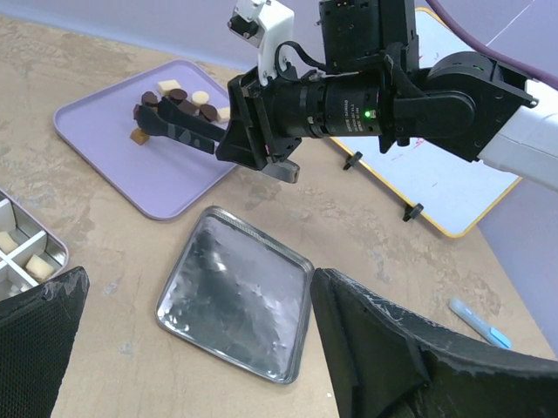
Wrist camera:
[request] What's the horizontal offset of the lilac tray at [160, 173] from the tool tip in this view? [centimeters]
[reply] 8.5 centimetres left, approximately.
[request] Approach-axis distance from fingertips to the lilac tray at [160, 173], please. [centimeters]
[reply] 31.7 centimetres more.
